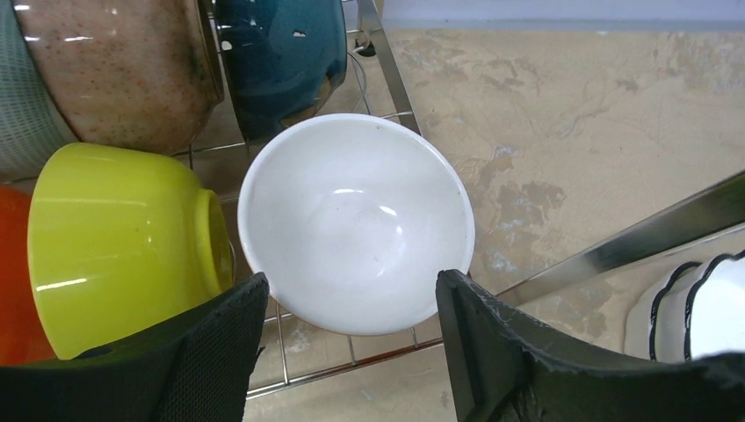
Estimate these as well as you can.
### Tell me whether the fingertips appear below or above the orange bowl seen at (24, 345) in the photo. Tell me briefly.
The fingertips appear above the orange bowl seen at (24, 345) in the photo.

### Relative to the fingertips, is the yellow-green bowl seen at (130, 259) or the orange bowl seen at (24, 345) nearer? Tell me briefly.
Pretty sure it's the yellow-green bowl.

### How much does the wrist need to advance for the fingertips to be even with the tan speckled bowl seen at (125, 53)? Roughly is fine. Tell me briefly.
9 centimeters.

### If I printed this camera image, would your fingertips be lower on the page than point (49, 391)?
No.

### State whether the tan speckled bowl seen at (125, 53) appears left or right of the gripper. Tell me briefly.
Looks like left.

